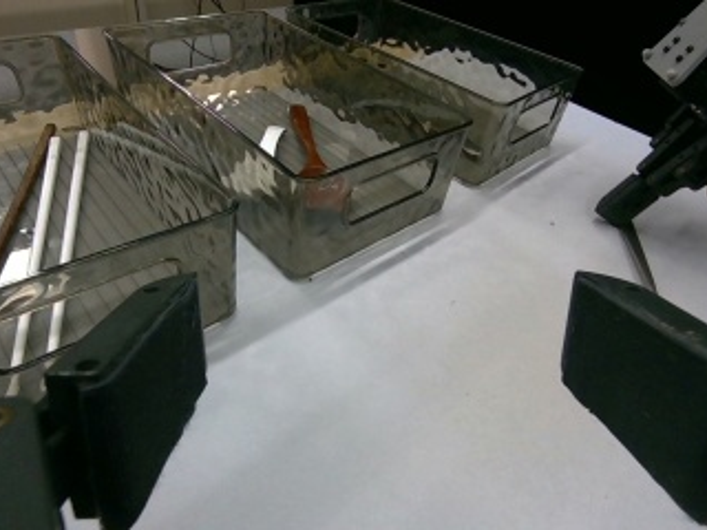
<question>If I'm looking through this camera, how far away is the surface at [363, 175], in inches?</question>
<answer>That's 10.9 in.</answer>
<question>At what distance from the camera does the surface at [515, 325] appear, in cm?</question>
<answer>I'd say 30.1 cm.</answer>
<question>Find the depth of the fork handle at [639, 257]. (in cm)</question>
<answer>I'd estimate 36.9 cm.</answer>
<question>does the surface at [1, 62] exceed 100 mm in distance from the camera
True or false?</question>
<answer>True.</answer>
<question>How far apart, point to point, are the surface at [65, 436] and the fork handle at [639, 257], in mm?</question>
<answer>402 mm or so.</answer>
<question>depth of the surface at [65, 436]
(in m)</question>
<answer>It's 0.064 m away.</answer>
